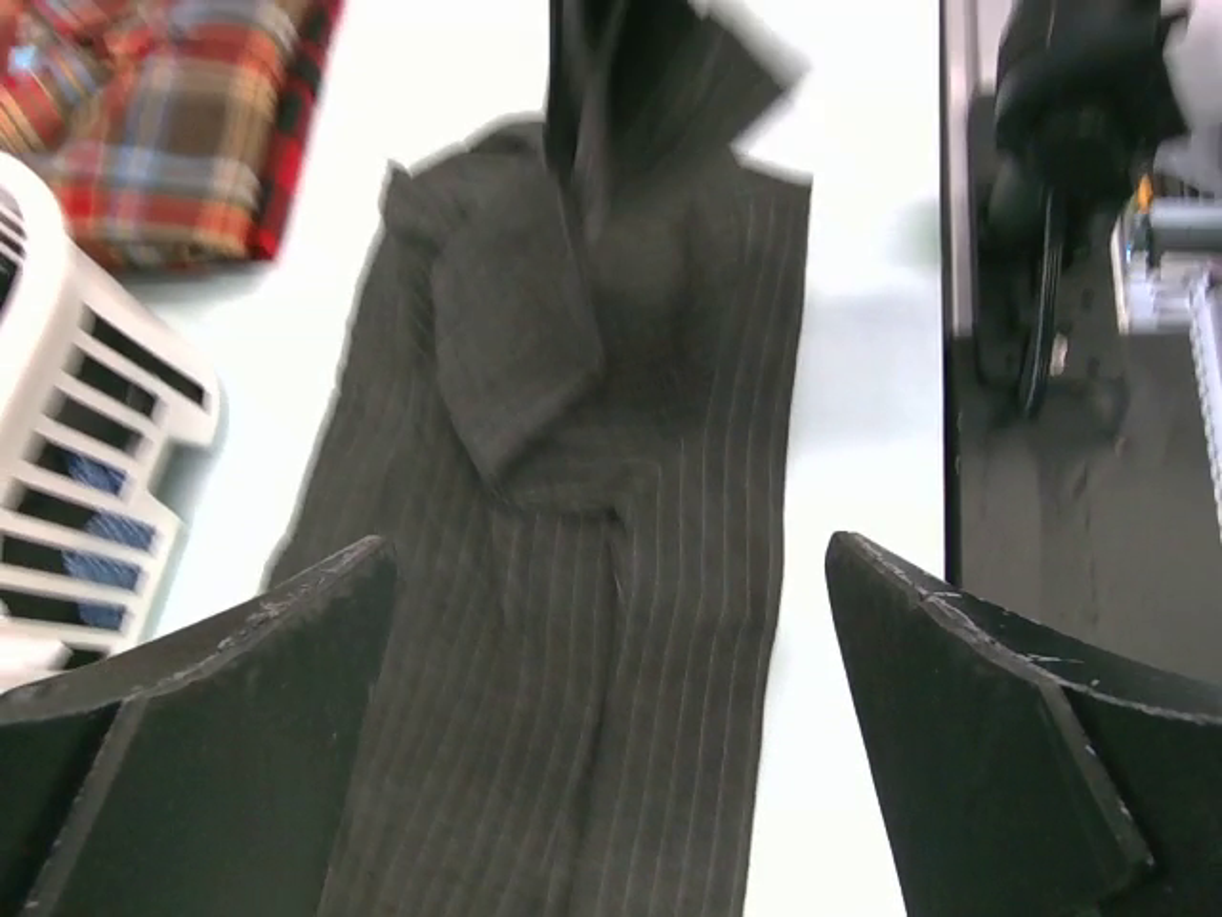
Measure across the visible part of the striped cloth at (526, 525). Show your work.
True span ≈ 26.8 cm
Opposite edges: (299, 508), (781, 544)
Span in the image = sqrt((781 - 299)^2 + (544 - 508)^2) = 483 px
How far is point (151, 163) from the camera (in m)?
0.464
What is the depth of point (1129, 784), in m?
0.062
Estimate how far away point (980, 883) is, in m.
0.088
